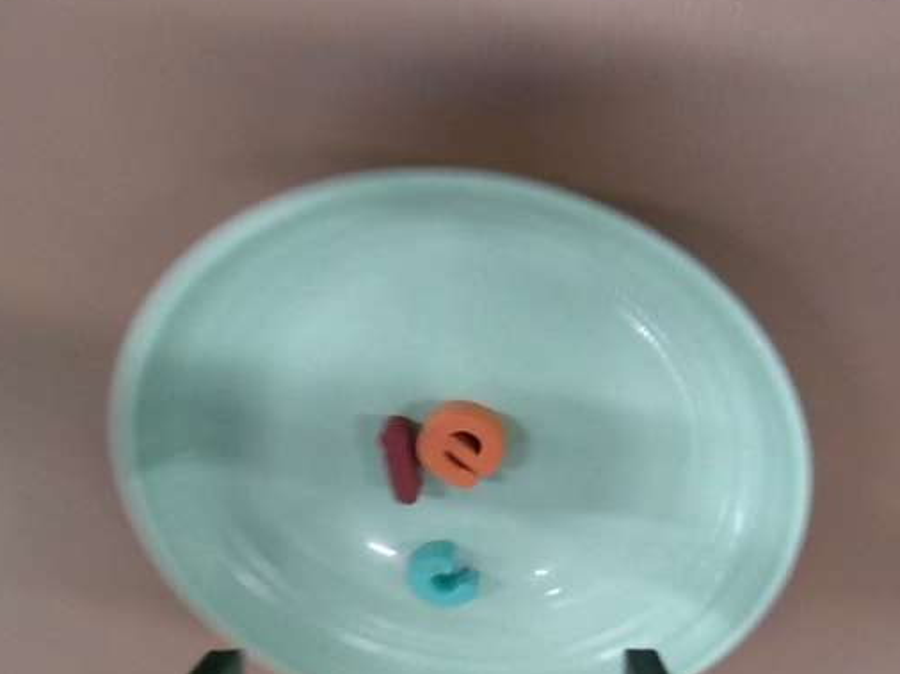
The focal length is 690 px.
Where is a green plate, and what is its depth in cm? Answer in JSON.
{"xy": [225, 329], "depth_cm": 19.0}
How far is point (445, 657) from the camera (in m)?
0.250
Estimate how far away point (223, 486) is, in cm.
22.2
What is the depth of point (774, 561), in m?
0.198
